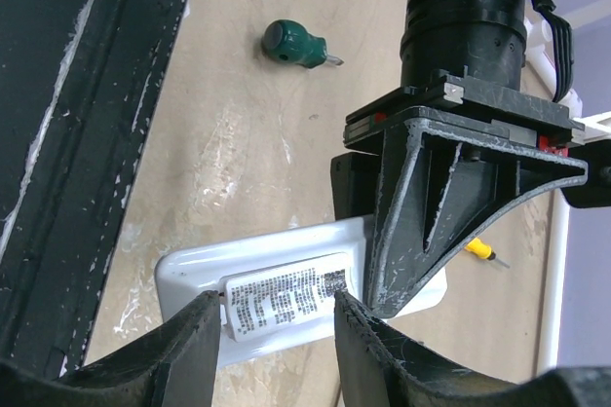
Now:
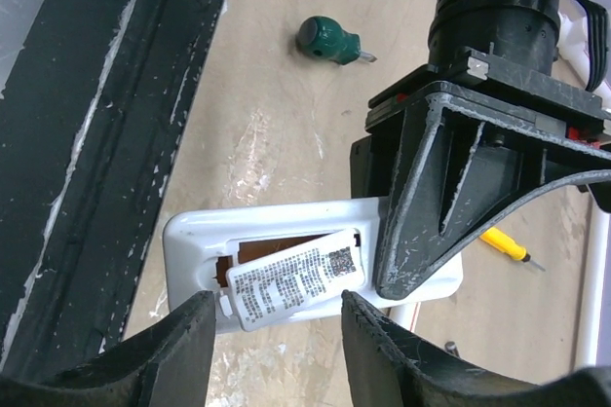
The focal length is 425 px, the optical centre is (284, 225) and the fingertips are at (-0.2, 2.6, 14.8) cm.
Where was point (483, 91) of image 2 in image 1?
[459, 112]
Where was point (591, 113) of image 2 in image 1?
[560, 123]
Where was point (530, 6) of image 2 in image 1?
[498, 21]
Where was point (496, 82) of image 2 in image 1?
[471, 102]
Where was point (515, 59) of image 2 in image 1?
[487, 76]
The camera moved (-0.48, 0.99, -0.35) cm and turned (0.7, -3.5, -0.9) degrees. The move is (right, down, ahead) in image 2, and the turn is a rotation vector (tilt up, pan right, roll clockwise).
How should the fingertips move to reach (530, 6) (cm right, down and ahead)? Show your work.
Same point in image 1: (498, 21)
Lens distortion: small
With the camera's turn undone = (498, 21) rotated by (-0.7, 3.5, 0.9) degrees = (534, 24)
Disparity in y = 24 - 6 = 18 px
Pixels from centre = 24 - 225 = -201 px
Depth = (focal length · move down - pixels from centre · move ahead) / disparity = (425 · 0.99 - (-201) · (-0.35)) / 18 = (420.75 - 70.35) / 18 = 350.4 / 18 = 19.5 cm
Right of the camera ≈ 11.5 cm
Down from the camera ≈ -10.2 cm
From the fingertips = (right, down, depth) - fingertips = (11.5, -10.2, 19.5) - (-0.2, 2.6, 14.8) = (11.7, -12.8, 4.7) cm
Between the fingers? no
